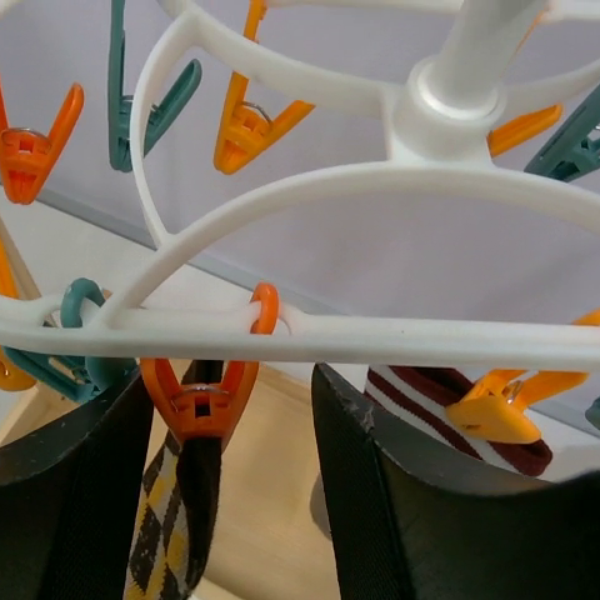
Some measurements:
Left or right: where is the orange clip at x=25, y=153 relative to the jaws? left
How much farther forward along the gripper's pointing direction is the orange clip at x=25, y=153 than the fingertips? Measure in meters. 0.076 m
